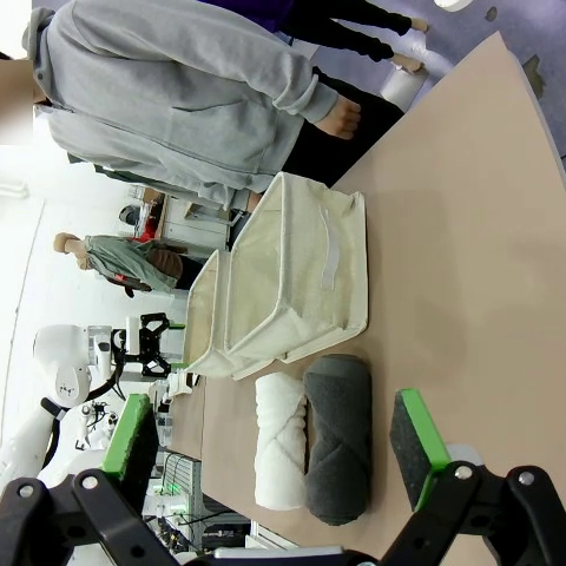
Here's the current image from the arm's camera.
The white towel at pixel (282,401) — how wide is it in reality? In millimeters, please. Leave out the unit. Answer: 73
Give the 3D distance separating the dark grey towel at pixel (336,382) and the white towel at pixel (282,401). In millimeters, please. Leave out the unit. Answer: 159
